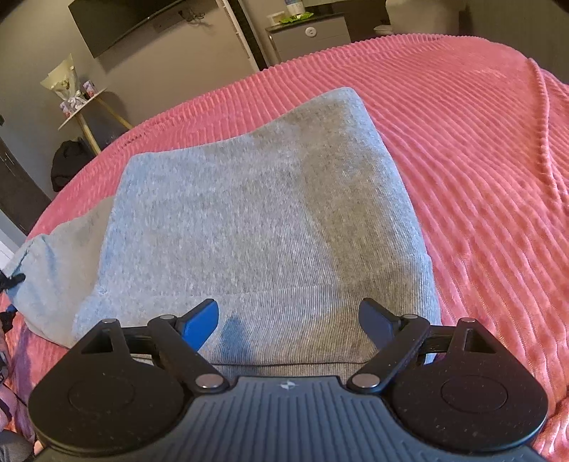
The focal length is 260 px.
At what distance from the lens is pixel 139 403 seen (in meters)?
0.044

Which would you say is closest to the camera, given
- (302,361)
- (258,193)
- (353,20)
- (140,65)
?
(302,361)

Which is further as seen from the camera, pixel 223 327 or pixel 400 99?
pixel 400 99

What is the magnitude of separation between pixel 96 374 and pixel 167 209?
0.217 m

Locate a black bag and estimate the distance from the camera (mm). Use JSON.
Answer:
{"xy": [67, 164], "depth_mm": 1417}

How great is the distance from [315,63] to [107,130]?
192.1 cm

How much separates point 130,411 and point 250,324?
0.111 metres

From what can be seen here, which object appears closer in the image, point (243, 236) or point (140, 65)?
point (243, 236)

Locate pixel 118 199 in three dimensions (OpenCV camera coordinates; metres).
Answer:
(-0.188, -0.046, 0.249)

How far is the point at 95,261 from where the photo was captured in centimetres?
27.1

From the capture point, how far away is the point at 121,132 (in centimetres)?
165.1

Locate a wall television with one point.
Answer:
(123, 24)

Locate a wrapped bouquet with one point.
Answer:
(76, 103)

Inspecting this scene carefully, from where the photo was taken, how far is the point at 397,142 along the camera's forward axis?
0.814 ft

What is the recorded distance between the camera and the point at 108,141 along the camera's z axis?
64.77 inches

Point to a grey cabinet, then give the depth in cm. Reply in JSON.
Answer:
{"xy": [309, 35], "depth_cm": 111.1}

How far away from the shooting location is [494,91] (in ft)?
0.892

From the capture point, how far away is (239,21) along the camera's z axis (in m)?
1.124

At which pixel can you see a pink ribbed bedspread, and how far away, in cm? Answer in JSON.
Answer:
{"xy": [479, 160], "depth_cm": 20.7}

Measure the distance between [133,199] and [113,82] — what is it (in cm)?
196.8

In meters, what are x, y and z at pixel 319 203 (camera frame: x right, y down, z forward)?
(0.023, -0.028, 0.197)

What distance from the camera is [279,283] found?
16.2cm
